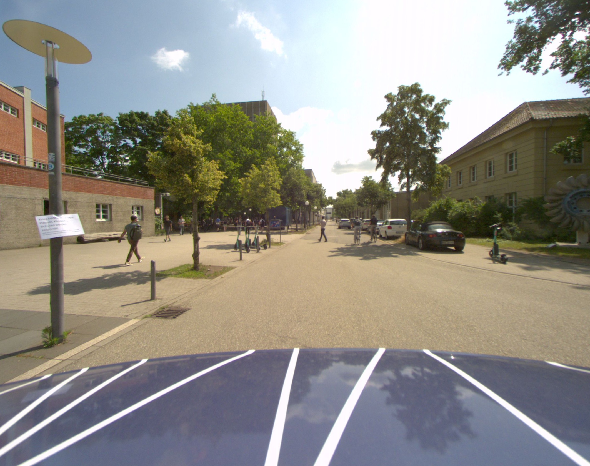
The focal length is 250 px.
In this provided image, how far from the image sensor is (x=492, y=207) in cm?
1834

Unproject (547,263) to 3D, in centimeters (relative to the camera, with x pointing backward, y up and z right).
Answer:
(-846, -103, 847)

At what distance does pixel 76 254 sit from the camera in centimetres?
1175

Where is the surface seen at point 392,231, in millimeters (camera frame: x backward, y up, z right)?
(-17161, 137, 6635)

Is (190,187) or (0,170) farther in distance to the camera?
(0,170)

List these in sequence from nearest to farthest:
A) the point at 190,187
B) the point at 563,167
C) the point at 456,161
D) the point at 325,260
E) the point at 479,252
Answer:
the point at 190,187, the point at 325,260, the point at 479,252, the point at 563,167, the point at 456,161

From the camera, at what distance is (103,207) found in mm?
17962

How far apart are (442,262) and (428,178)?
7.06 metres

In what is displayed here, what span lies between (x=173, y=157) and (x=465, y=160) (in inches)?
1107

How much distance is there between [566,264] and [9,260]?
20.1 meters

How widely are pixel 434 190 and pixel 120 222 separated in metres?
21.4

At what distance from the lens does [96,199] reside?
16334 millimetres

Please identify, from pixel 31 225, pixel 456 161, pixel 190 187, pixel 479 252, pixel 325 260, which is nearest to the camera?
pixel 190 187

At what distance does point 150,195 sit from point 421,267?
2112 cm

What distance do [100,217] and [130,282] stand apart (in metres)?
13.2

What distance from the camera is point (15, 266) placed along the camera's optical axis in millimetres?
8856

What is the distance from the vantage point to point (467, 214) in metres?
18.0

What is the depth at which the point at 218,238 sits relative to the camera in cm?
2146

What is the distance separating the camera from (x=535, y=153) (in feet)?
54.4

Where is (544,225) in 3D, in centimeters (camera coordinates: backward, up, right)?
(-1394, 43, 1386)

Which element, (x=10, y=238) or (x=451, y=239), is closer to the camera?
(x=451, y=239)

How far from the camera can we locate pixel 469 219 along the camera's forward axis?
1829cm

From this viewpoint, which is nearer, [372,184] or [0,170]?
[0,170]
